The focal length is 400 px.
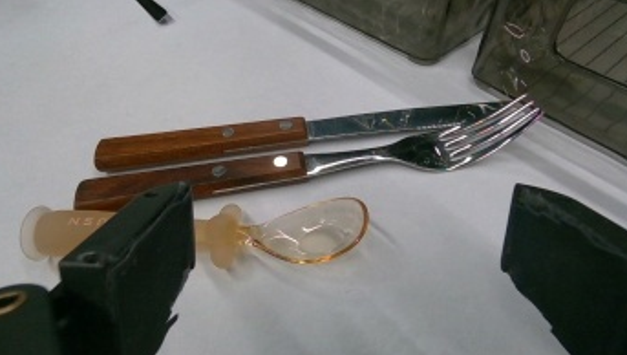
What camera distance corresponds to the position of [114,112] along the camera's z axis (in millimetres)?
212

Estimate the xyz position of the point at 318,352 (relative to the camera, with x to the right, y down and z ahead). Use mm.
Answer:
(2, 56, 128)

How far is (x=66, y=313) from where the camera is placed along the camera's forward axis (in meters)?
0.062

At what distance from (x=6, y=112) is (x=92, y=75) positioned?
0.049 metres

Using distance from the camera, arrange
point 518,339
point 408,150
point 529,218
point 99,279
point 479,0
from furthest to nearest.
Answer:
point 479,0
point 408,150
point 518,339
point 529,218
point 99,279

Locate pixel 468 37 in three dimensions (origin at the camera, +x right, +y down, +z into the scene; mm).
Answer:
(93, -83, 236)

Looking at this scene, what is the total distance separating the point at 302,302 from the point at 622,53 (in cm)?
15.5

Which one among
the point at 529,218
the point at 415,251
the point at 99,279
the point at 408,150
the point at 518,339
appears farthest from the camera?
the point at 408,150

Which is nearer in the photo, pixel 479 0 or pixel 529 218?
pixel 529 218

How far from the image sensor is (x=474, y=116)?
0.192 m

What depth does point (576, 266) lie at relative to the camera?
0.239 ft

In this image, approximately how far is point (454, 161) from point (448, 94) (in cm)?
5.0

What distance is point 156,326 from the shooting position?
0.249 ft

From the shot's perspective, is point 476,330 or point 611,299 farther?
point 476,330

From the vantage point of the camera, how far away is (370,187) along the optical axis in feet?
0.562

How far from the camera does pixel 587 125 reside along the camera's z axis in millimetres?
179

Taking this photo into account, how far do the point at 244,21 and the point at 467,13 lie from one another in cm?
14.3

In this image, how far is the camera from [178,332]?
0.443 ft

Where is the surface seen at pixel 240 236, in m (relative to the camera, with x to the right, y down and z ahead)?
(-0.027, 0.022, 0.149)

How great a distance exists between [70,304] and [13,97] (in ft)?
0.730

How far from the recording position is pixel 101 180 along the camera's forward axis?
0.541 feet

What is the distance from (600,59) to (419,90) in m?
0.079
